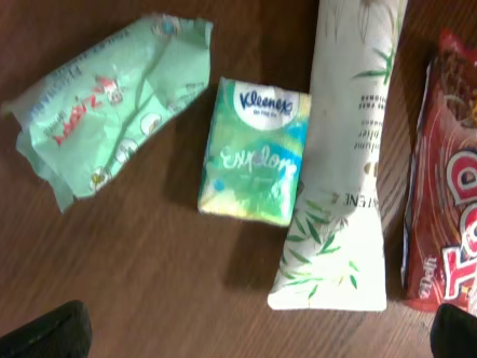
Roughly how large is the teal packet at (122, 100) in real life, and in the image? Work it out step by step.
Real span ~ 10.5 cm
Edge pixels: (30, 162), (209, 42)
Span in the image = sqrt((209 - 30)**2 + (162 - 42)**2) = 216 px
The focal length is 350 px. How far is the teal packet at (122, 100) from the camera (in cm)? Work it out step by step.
Depth = focal length * real span / span in the image = 350 * 10.5 / 216 = 17.0 cm
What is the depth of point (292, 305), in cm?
19.4
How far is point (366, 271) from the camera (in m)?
0.193
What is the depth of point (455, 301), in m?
0.209
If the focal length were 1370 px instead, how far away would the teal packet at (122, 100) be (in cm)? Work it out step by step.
Depth = focal length * real span / span in the image = 1370 * 10.5 / 216 = 66.6 cm
